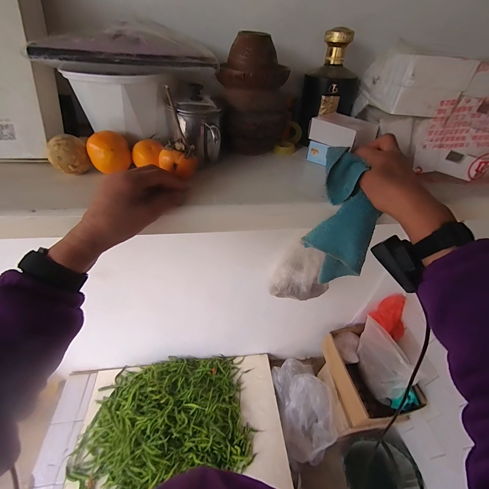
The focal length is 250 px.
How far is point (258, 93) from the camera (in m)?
0.38
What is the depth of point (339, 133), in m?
0.40
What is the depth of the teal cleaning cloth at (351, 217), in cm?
36.5
